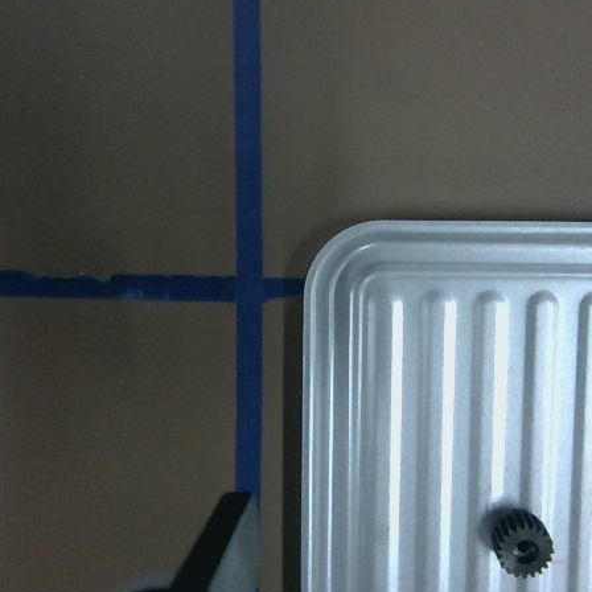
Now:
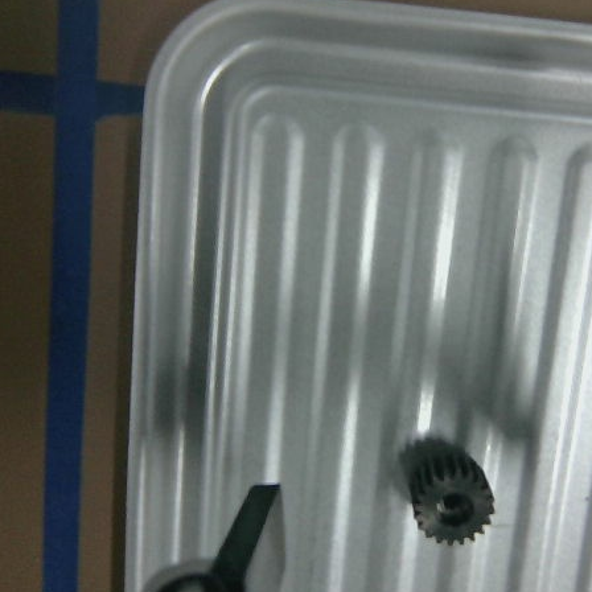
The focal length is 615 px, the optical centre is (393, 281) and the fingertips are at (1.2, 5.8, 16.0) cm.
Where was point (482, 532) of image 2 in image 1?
[546, 567]
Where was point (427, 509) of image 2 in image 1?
[506, 553]
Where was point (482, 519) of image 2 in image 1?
[546, 558]
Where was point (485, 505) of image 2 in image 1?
[547, 547]
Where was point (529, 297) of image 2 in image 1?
[562, 397]
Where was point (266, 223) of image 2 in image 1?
[380, 362]
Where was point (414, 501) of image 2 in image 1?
[496, 548]
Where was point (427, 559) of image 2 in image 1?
[507, 590]
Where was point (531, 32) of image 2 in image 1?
[547, 229]
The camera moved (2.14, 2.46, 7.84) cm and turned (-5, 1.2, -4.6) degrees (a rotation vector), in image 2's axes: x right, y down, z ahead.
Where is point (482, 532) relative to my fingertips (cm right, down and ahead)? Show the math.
Same point in image 1: (546, 567)
Lens distortion: small
With the camera's turn undone = (546, 567) rotated by (5, -1.2, 4.6) degrees = (507, 513)
Disparity in x = 507 - 482 = 25 px
Pixels from centre = 507 - 393 = 114 px
Depth = (focal length * move right - pixels from centre * move ahead) / disparity = (615 * 2.14 - 114 * 7.84) / 25 = (1316.1 - 893.76) / 25 = 422.34 / 25 = 16.9 cm
Right of the camera = (x - centre x) * depth / focal length = (482 - 393) * 16.9 / 615 = 2.4 cm
Down from the camera = (y - centre y) * depth / focal length = (532 - 281) * 16.9 / 615 = 6.9 cm
Offset = (right, down, depth) - fingertips = (2.4, 6.9, 16.9) - (1.2, 5.8, 16.0) = (1.2, 1.1, 0.9) cm
Between the fingers? maybe
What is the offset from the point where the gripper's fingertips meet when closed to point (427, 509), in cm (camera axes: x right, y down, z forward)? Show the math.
Same point in image 1: (506, 553)
Lens distortion: small
With the camera's turn undone = (506, 553) rotated by (5, -1.2, 4.6) degrees = (470, 498)
Disparity in x = 470 - 427 = 43 px
Pixels from centre = 470 - 393 = 77 px
Depth = (focal length * move right - pixels from centre * move ahead) / disparity = (615 * 2.14 - 77 * 7.84) / 43 = (1316.1 - 603.68) / 43 = 712.42 / 43 = 16.6 cm
Right of the camera = (x - centre x) * depth / focal length = (427 - 393) * 16.6 / 615 = 0.9 cm
Down from the camera = (y - centre y) * depth / focal length = (509 - 281) * 16.6 / 615 = 6.2 cm
Offset = (right, down, depth) - fingertips = (0.9, 6.2, 16.6) - (1.2, 5.8, 16.0) = (-0.3, 0.4, 0.6) cm
Between the fingers? maybe
